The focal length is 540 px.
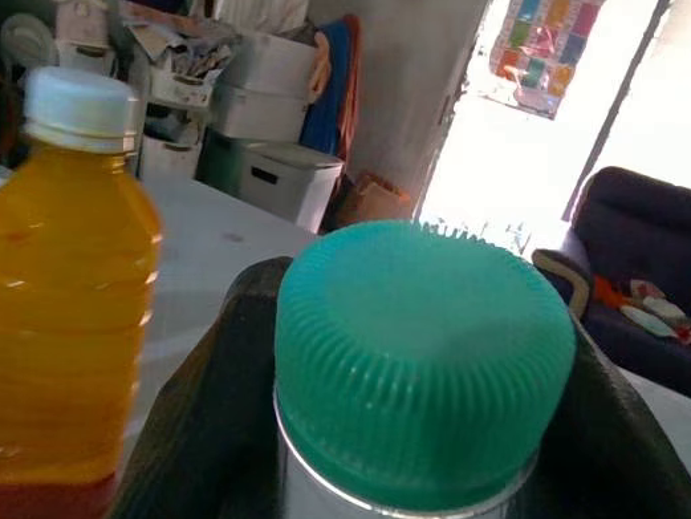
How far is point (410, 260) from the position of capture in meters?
0.066

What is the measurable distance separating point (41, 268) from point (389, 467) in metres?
0.129

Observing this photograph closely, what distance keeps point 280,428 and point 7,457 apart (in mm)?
153

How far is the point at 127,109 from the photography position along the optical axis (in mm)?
154

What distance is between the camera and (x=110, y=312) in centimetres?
15.4

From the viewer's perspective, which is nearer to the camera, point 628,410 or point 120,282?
point 628,410

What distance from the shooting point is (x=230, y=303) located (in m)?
0.070

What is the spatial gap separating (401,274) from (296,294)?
0.041ft

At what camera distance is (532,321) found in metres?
0.061

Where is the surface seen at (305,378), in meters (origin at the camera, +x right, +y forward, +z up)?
(-0.004, 0.057, -0.013)

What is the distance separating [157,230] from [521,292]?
0.121 meters

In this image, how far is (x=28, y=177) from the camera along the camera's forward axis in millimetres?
146

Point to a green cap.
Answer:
[422,356]

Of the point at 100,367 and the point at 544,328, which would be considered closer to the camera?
the point at 544,328

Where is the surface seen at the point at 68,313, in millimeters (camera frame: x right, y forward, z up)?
(-80, 152, -16)

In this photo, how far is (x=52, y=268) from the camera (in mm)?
148

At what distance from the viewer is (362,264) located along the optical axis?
6.4cm
